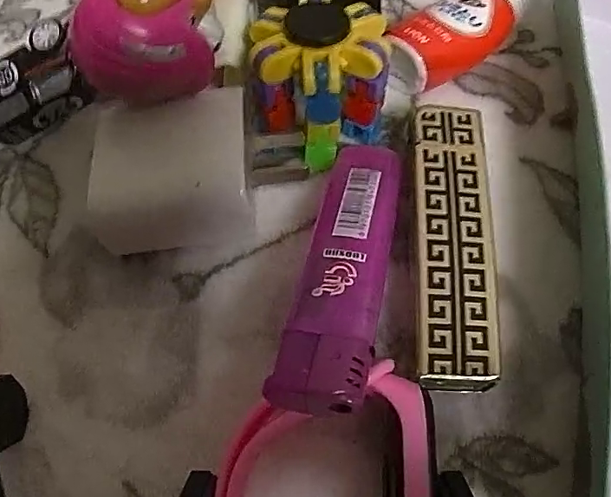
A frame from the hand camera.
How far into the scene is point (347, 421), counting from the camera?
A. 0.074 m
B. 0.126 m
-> B. 0.126 m
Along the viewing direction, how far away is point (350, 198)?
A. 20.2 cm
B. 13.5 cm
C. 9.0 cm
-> B. 13.5 cm
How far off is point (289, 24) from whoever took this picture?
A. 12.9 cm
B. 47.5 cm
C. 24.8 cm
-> A. 12.9 cm
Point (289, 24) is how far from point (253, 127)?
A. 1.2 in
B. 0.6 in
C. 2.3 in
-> A. 1.2 in
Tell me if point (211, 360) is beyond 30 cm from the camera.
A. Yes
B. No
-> B. No
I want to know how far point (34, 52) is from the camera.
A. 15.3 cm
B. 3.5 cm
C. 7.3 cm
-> A. 15.3 cm
